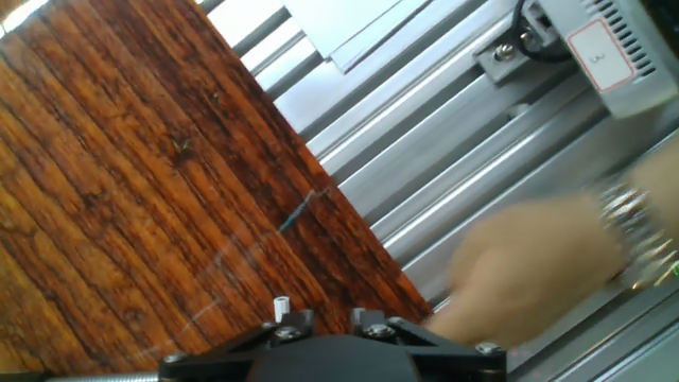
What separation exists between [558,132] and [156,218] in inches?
11.98

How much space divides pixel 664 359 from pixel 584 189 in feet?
0.462

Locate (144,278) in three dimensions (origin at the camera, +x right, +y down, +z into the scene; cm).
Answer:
(-15.1, 7.0, 36.7)

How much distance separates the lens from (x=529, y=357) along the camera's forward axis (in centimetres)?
35.9

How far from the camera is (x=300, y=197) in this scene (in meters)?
0.359

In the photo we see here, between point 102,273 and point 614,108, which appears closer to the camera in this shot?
point 614,108

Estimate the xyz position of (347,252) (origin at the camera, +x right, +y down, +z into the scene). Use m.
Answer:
(0.003, 0.049, 0.360)

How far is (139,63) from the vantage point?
35.8 centimetres

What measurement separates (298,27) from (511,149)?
180 millimetres

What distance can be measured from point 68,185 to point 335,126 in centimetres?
20.8

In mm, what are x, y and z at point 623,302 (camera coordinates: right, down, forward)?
(206, 85, 354)

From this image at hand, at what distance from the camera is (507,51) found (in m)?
0.338

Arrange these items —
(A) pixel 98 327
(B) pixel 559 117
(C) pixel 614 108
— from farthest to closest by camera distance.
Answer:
(A) pixel 98 327
(B) pixel 559 117
(C) pixel 614 108

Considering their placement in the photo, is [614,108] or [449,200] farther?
[449,200]

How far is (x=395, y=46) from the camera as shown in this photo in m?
0.349

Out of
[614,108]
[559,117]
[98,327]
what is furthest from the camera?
[98,327]

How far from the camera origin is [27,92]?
0.362 metres

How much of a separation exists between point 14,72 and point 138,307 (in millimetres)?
200

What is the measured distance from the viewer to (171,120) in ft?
1.178

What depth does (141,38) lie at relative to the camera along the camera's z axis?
356mm

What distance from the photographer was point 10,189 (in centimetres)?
36.8

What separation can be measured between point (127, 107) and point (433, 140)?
0.751 ft

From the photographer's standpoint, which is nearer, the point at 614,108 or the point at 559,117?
the point at 614,108
